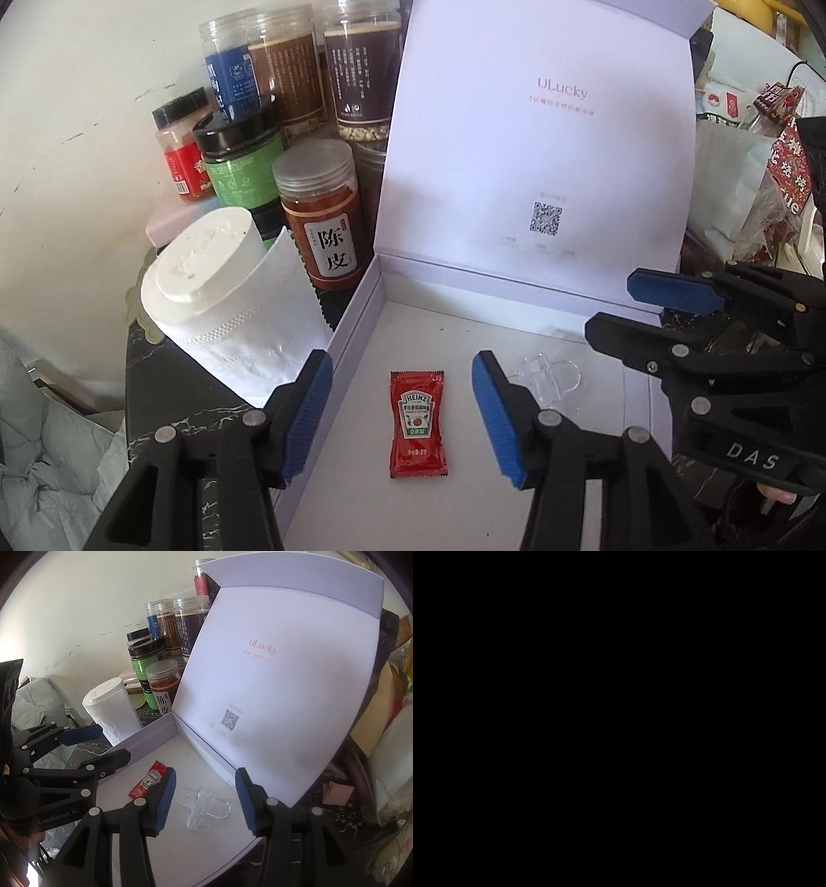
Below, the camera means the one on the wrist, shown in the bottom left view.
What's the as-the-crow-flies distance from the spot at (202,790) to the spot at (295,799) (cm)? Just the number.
13

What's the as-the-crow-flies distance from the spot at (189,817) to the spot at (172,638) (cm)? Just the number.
31

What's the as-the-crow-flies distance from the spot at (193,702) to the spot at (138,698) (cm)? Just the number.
24

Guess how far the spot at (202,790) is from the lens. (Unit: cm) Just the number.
21

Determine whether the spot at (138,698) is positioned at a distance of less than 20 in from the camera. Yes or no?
yes

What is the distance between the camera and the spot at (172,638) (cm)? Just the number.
28

